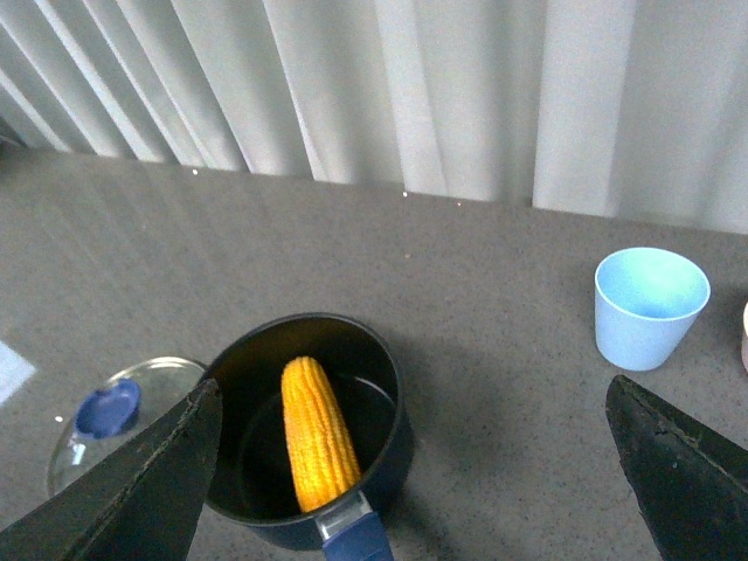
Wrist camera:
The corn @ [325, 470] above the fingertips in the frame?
No
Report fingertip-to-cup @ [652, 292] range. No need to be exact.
Approx. 35 centimetres
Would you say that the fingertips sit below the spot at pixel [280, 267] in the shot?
Yes
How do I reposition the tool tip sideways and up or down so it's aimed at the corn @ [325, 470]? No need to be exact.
4 centimetres to the left and 20 centimetres down
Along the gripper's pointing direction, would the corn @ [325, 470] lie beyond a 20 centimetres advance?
No
